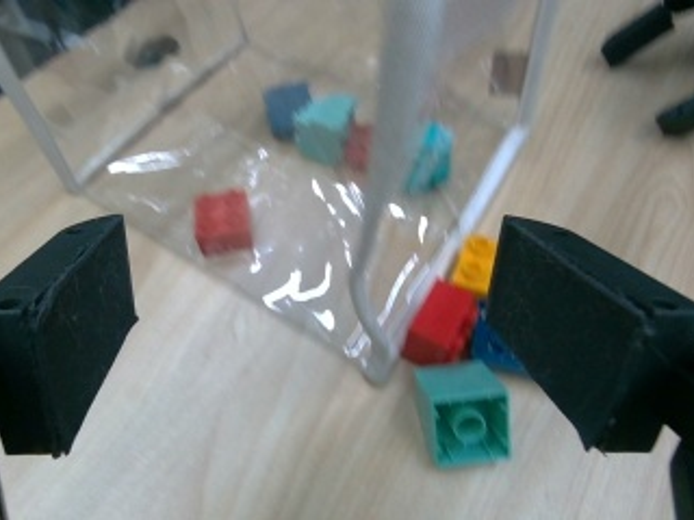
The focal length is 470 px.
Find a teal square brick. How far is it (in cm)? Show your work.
Position in the image: (463, 395)
Endpoints: (458, 365), (468, 464)
Apparent size = √((468 - 458)² + (464 - 365)²) = 100 px
True size ≈ 4.1 cm
Distance = focal length · true size / apparent size = 470 · 4.1 / 100 = 19.3 cm
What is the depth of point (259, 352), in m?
0.24
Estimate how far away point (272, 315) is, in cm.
25.6
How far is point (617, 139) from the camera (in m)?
0.30
